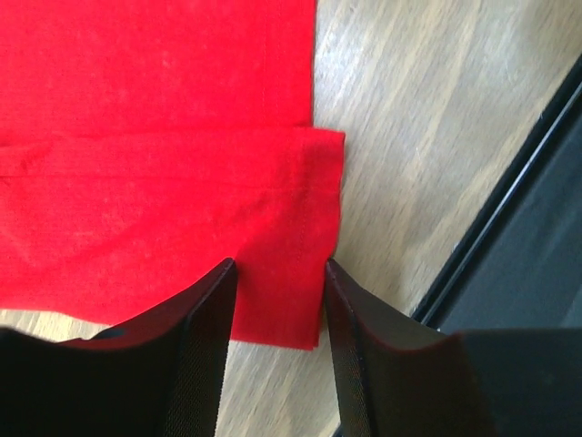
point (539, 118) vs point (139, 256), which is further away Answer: point (139, 256)
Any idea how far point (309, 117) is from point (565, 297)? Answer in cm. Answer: about 12.3cm
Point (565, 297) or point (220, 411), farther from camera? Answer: point (220, 411)
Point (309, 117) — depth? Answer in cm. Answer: about 14.3cm
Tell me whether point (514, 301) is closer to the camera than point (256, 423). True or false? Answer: true
